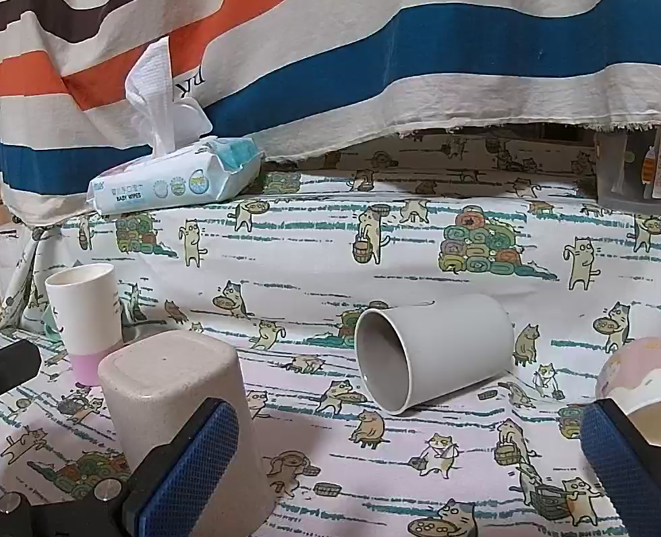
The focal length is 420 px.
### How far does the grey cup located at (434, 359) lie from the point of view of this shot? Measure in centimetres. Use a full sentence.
In camera coordinates, the grey cup located at (434, 359) has a depth of 27.9 cm.

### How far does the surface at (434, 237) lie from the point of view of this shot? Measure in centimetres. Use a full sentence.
In camera coordinates, the surface at (434, 237) has a depth of 36.2 cm.

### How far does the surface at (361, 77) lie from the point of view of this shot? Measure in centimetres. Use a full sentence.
In camera coordinates, the surface at (361, 77) has a depth of 38.5 cm.

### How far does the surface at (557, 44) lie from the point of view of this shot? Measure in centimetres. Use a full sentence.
In camera coordinates, the surface at (557, 44) has a depth of 30.8 cm.

